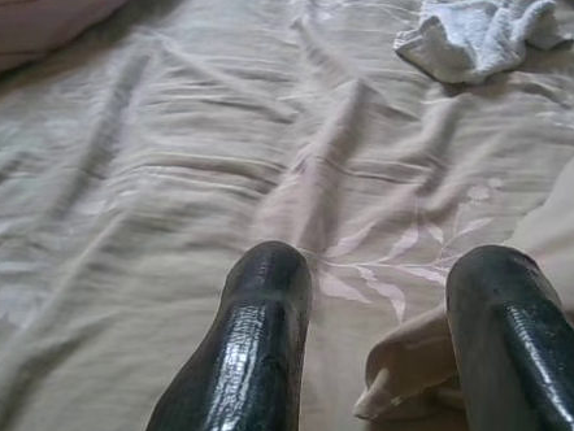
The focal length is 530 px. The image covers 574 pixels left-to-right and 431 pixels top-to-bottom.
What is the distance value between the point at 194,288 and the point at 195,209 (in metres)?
0.063

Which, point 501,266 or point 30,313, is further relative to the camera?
point 30,313

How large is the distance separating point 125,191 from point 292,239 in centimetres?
12.1

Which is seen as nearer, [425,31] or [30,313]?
[30,313]

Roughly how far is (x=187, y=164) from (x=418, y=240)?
0.169m

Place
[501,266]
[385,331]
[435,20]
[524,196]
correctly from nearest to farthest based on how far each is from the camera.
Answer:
[501,266] → [385,331] → [524,196] → [435,20]

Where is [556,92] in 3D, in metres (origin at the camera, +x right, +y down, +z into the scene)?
(0.222, -0.101, 0.417)

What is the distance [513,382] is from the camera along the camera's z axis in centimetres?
6.4

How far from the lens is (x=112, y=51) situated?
0.481 metres

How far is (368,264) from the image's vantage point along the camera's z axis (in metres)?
0.309

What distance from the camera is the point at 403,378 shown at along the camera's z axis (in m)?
0.228

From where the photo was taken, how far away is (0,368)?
10.90 inches

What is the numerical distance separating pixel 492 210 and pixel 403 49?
18.8 cm

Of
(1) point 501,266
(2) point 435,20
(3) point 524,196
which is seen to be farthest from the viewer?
(2) point 435,20

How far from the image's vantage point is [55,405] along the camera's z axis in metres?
0.261

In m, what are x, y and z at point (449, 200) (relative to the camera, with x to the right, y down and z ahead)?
(0.109, -0.010, 0.344)

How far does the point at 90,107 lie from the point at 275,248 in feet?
1.216

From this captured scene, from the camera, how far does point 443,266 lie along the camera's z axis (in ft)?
1.007

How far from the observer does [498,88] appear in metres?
0.423

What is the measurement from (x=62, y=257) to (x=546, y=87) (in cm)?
38.3

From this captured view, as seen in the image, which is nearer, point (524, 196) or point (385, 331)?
point (385, 331)

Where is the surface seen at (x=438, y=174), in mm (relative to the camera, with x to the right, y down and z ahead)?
(106, -29, 361)

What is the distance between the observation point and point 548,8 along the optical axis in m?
0.447
